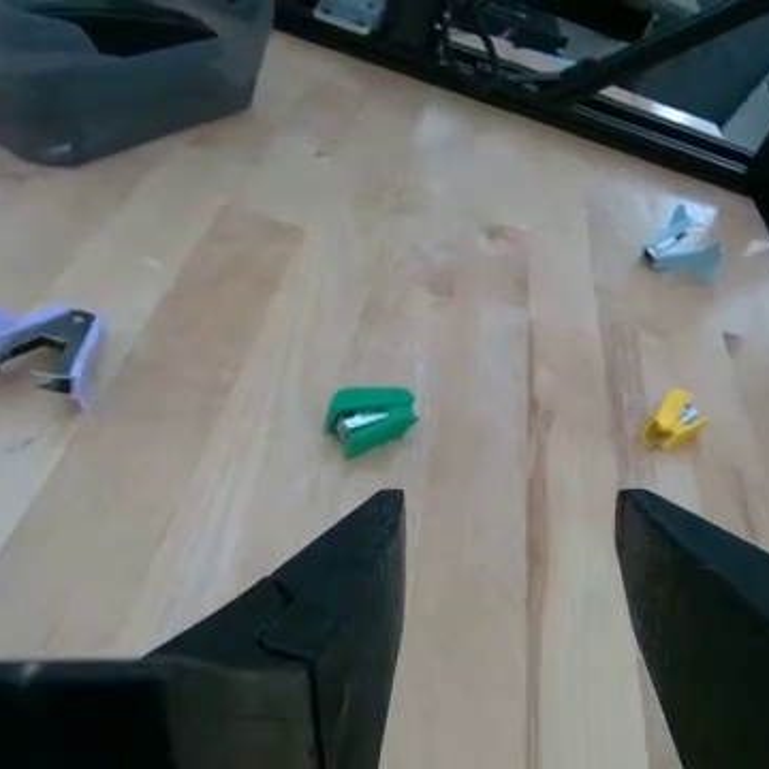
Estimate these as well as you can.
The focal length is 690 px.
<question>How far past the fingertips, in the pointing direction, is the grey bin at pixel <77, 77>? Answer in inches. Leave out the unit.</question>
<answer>11.4</answer>
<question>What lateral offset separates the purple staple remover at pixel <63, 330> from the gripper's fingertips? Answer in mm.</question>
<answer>left by 168</answer>
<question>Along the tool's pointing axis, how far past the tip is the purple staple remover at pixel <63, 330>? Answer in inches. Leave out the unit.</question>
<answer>7.0</answer>
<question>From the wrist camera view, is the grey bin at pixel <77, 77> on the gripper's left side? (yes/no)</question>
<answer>yes</answer>
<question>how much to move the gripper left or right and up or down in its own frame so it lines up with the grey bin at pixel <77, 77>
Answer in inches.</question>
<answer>left by 7.9, then up by 3.4</answer>
